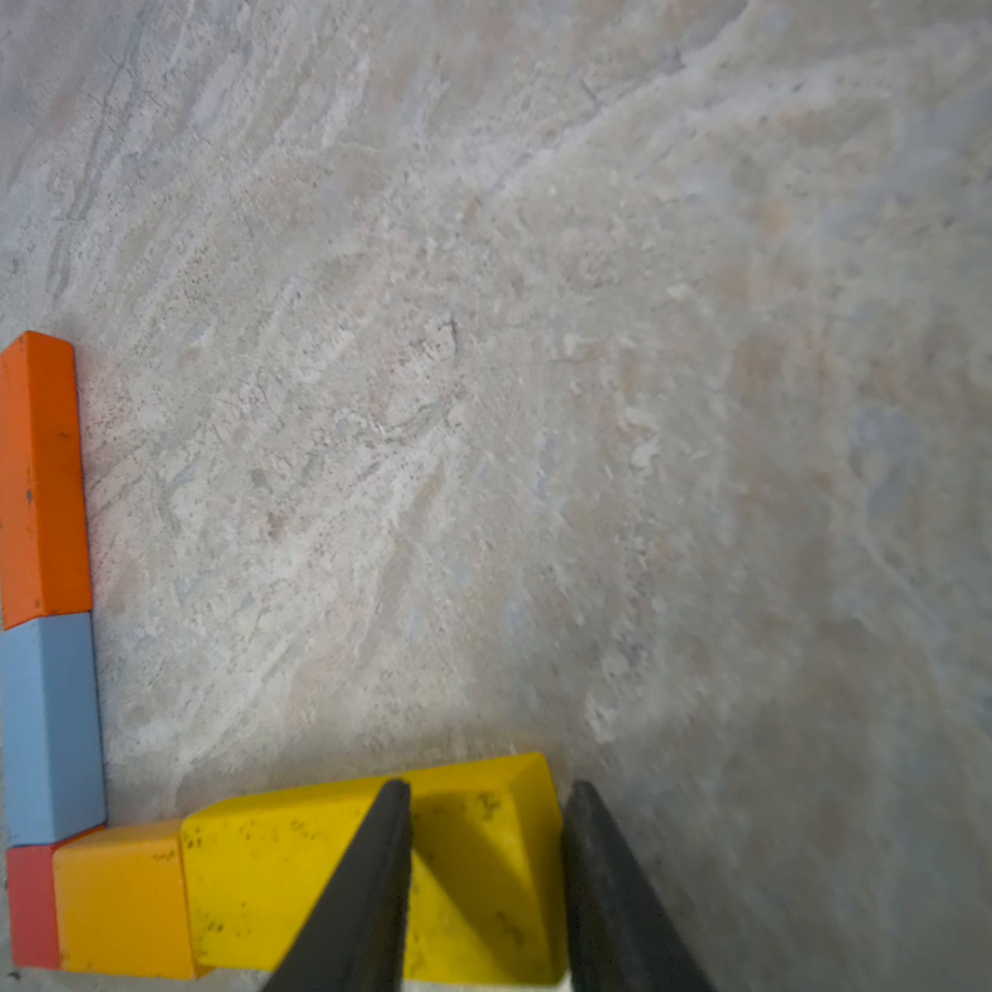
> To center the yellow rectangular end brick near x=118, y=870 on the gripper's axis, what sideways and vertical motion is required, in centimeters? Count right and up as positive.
[-9.5, -5.3]
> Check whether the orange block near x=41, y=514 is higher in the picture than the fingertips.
yes
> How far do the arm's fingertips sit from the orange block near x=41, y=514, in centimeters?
16.7
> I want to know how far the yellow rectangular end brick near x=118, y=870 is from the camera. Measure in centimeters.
13.9
